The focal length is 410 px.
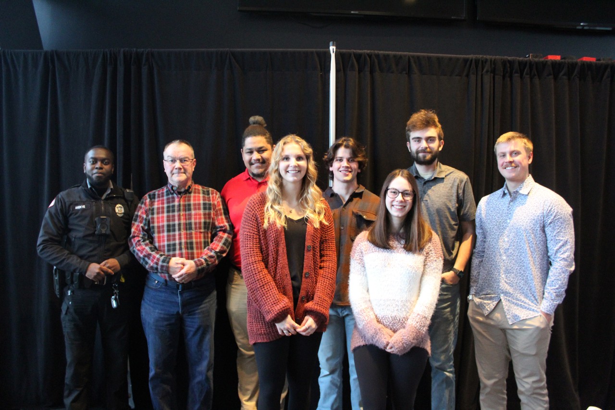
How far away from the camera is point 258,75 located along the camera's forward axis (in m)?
2.93

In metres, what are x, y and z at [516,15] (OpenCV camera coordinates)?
(1.62, -1.47, 3.15)

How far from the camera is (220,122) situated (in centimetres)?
293

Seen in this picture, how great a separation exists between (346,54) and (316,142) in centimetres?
67

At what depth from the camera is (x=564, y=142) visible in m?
3.05

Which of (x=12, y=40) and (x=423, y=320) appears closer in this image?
(x=423, y=320)

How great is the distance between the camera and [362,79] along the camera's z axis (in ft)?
9.65

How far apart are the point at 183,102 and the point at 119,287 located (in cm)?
133

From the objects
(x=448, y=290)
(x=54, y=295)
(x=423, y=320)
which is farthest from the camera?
(x=54, y=295)

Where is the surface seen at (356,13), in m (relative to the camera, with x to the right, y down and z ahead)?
(0.36, -1.42, 3.03)

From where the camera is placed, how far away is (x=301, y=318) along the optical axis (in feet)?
6.28

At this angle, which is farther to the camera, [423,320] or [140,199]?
[140,199]

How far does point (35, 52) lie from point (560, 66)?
3.80 meters

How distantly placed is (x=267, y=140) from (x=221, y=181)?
20.2 inches

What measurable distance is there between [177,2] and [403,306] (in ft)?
8.92

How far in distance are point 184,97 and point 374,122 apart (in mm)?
1378

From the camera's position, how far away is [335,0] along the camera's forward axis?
302 cm

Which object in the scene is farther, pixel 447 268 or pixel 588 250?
pixel 588 250

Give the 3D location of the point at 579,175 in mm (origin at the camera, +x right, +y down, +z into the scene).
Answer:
(2032, -219, 3051)

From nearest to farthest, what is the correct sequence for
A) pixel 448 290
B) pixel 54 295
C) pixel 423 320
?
pixel 423 320, pixel 448 290, pixel 54 295

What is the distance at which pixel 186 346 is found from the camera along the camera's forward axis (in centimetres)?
251

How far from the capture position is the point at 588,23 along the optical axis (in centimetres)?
320

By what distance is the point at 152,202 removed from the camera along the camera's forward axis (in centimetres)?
251
